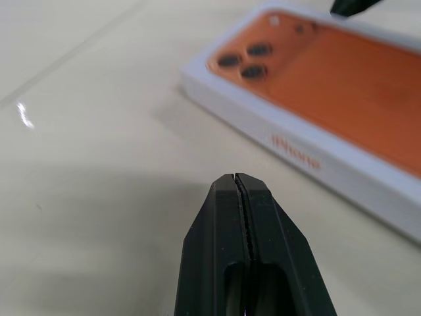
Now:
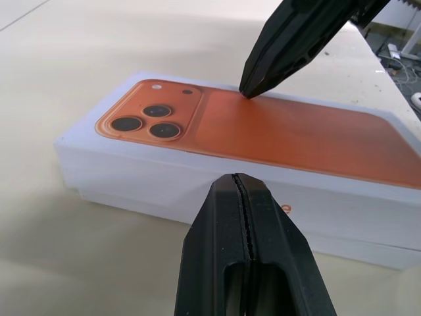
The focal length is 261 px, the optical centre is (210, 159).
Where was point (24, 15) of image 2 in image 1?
out of view
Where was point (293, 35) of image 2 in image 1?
out of view
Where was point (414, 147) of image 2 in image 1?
out of view
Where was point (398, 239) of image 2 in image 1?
out of view
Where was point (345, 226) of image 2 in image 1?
out of view
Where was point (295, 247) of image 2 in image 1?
on the gripper
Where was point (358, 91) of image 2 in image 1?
out of view
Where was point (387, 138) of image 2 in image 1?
out of view
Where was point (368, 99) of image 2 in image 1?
out of view
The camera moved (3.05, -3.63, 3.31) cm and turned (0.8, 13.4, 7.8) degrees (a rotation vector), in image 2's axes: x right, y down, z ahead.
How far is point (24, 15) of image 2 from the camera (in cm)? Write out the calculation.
In image 1: out of view, so can't triangulate
Estimated depth ≈ 30.7 cm
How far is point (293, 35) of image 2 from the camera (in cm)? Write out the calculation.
In image 1: out of view, so can't triangulate
Estimated depth ≈ 13.1 cm
